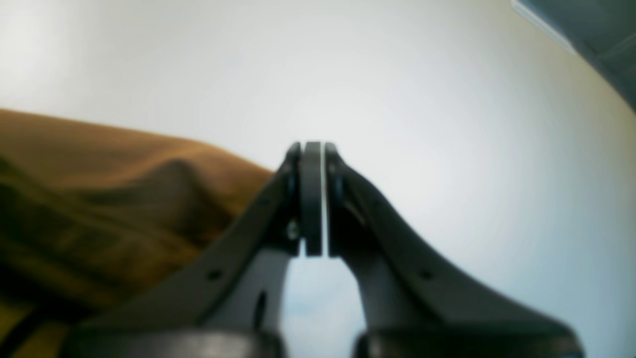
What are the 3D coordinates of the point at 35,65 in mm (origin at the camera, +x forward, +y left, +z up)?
(159, 170, 68)

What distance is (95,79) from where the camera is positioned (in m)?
0.17

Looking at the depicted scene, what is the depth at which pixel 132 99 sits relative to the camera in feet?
0.58

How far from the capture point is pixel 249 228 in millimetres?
72

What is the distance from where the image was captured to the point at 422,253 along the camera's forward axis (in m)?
0.06

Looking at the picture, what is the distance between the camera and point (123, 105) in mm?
173

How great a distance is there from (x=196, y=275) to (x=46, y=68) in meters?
0.20

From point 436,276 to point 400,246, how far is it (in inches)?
0.42

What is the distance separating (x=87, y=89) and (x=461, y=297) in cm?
22.1

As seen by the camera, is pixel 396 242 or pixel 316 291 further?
pixel 316 291

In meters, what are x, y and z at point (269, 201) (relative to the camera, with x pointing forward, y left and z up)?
(0.083, 0.015, -0.007)

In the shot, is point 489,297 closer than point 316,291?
Yes

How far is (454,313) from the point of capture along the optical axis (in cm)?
4.6

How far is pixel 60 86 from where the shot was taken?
0.533 feet

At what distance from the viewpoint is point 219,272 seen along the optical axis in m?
0.06
